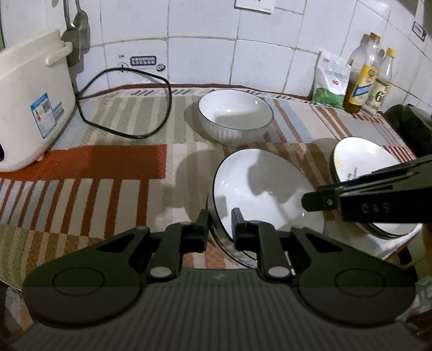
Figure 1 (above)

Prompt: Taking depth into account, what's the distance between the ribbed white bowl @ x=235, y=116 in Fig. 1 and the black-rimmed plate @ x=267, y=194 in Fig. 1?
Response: 7.3 inches

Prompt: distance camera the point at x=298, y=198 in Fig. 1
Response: 7.5 inches

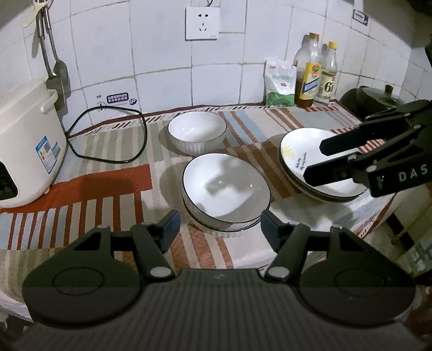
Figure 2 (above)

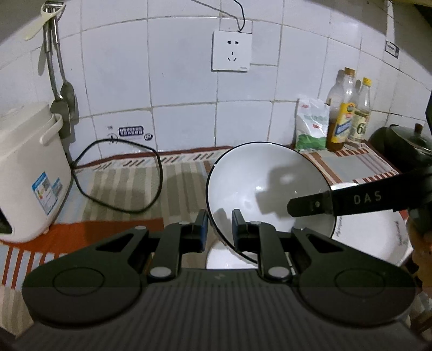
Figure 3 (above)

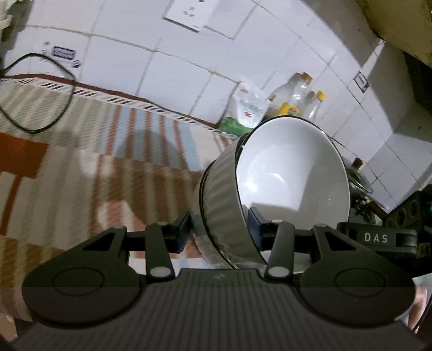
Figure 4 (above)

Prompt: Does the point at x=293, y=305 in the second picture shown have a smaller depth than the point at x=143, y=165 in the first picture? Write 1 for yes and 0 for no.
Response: 1

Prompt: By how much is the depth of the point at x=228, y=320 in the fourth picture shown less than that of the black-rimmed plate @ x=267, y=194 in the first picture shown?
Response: 6.4 inches

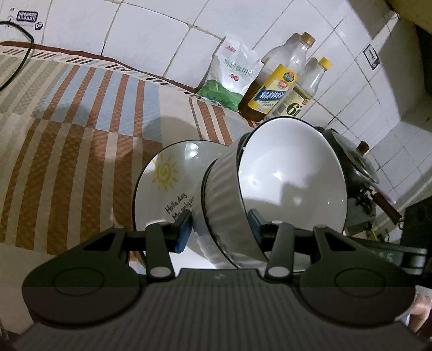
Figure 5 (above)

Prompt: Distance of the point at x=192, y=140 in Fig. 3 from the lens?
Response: 19.8 inches

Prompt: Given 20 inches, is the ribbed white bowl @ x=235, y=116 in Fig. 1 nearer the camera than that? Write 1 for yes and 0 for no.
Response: 1

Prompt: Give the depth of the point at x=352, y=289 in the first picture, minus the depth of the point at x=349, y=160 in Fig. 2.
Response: -3.2 inches

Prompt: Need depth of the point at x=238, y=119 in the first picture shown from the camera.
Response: 13.7 inches

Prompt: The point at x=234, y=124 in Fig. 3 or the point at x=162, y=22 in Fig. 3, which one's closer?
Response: The point at x=162, y=22 in Fig. 3

